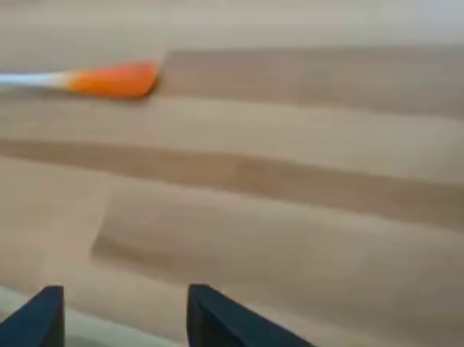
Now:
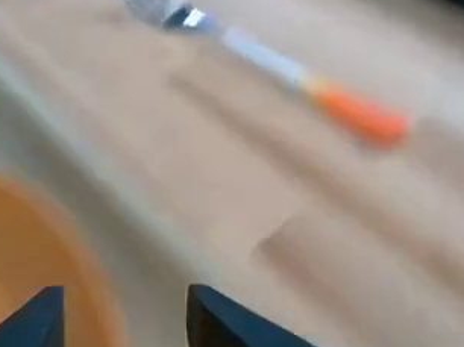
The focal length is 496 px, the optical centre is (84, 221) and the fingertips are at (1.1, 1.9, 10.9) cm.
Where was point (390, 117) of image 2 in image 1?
[142, 67]
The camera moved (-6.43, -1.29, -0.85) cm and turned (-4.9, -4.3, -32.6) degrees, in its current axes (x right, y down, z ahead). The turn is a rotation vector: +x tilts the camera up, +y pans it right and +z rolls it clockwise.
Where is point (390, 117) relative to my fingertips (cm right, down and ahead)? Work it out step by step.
In image 1: (142, 67)
Lens distortion: small
Corrected for the turn = (142, 67) rotated by (4.9, 4.3, 32.6) degrees = (270, 88)
Disparity in x = 270 - 390 = -120 px
Pixels from centre = 270 - 84 = 186 px
Depth = (focal length * move right - pixels from centre * move ahead) / disparity = (496 * (-6.43) - 186 * (-0.85)) / (-120) = (-3189.28 - (-158.1)) / (-120) = -3031.18 / (-120) = 25.3 cm
Right of the camera ≈ 15.8 cm
Down from the camera ≈ -5.4 cm
Offset = (right, down, depth) - fingertips = (15.8, -5.4, 25.3) - (1.1, 1.9, 10.9) = (14.7, -7.3, 14.4) cm
Between the fingers? no
